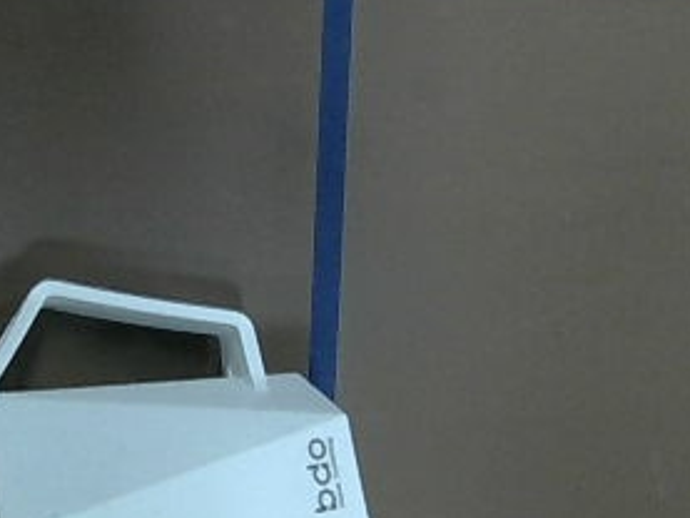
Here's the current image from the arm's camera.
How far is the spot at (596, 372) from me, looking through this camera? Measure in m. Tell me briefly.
About 0.431m from the camera.
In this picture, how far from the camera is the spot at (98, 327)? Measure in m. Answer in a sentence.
The depth is 0.351m.
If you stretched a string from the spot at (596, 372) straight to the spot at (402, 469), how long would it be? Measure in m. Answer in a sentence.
I'd say 0.081m.
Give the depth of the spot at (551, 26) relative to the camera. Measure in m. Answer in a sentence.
It's about 0.392m away.
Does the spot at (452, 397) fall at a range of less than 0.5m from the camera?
yes
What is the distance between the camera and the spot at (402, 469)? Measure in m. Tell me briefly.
About 0.407m from the camera.
